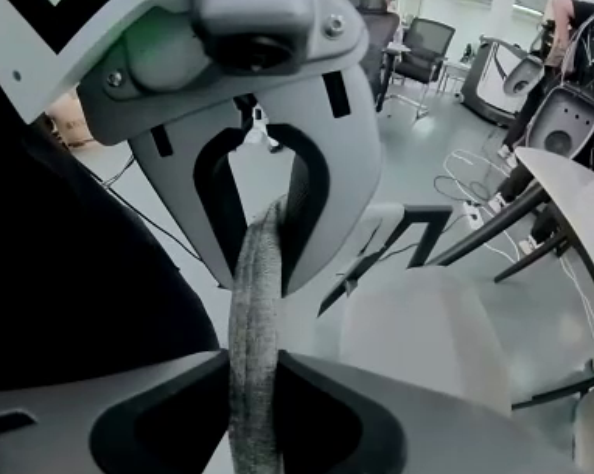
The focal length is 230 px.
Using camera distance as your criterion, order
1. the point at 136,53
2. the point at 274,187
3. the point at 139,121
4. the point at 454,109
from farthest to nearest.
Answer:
the point at 454,109 → the point at 274,187 → the point at 139,121 → the point at 136,53

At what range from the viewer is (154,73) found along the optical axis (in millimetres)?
72

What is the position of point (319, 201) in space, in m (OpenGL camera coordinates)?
(0.012, 0.018, -0.119)

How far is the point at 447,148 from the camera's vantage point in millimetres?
1959

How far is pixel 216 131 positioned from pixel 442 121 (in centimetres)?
310.8

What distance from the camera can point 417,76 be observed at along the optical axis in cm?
197.9

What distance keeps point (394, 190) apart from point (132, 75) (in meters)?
1.608

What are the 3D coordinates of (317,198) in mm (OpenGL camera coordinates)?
(11, 20, -119)

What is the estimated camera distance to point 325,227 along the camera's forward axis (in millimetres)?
123

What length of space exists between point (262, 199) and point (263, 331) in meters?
1.284

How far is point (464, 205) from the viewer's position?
4.807 feet

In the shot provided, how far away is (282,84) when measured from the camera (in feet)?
0.289

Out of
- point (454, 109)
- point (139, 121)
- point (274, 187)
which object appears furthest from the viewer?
point (454, 109)

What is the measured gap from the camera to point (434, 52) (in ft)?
6.278

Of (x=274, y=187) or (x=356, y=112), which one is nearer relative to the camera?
(x=356, y=112)

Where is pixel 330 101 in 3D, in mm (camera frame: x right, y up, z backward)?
(16, 60, -97)

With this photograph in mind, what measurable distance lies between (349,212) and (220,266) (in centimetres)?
7.7

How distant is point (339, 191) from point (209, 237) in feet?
0.236

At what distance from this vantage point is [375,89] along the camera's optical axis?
51.83 inches

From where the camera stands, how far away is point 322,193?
0.384 feet

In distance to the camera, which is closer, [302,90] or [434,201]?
[302,90]

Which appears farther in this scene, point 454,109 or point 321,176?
point 454,109

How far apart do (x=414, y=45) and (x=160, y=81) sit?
3029 mm
